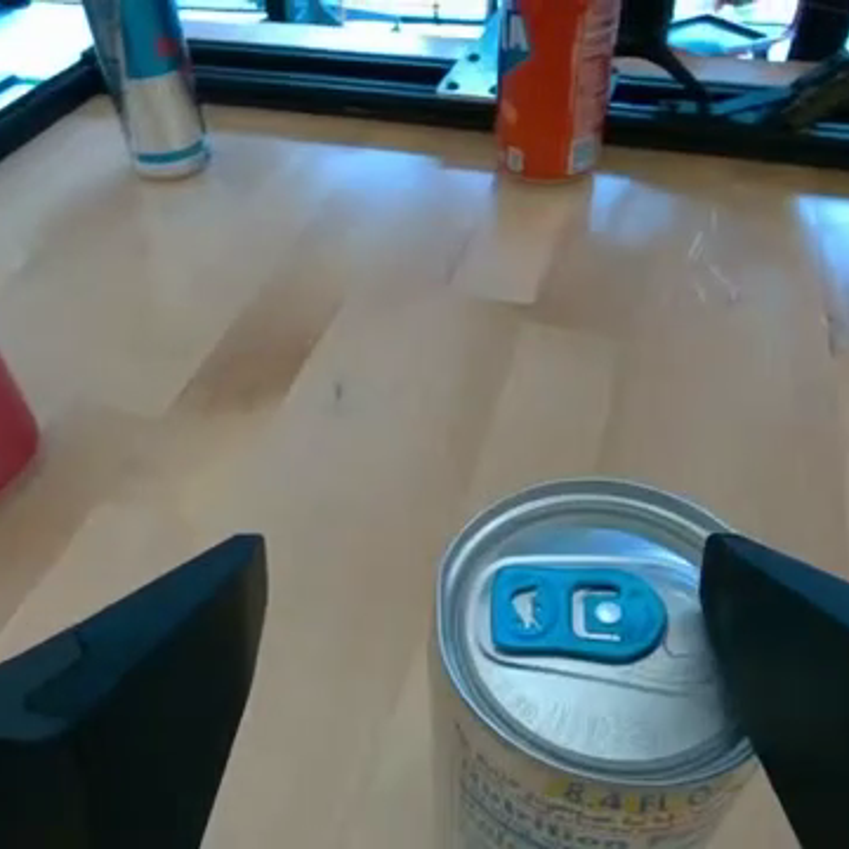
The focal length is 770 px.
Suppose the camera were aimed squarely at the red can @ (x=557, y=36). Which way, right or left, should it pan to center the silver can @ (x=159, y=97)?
left
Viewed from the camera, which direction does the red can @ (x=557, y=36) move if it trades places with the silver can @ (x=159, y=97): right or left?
left
